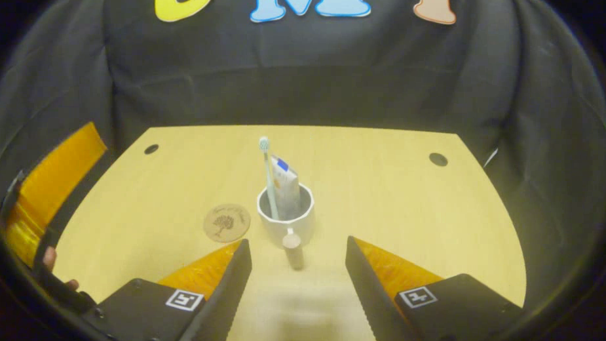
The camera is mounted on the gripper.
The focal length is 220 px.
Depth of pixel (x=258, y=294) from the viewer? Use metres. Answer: 0.255 m, roughly.
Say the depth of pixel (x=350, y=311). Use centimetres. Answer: About 22.7 cm.
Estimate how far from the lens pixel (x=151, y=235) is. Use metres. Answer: Approximately 0.321 m.
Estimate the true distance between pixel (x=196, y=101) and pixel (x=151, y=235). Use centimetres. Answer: Roughly 57.6 cm in a straight line.
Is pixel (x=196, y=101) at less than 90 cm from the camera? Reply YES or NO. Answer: YES.
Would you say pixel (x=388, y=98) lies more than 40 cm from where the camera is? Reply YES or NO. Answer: YES.
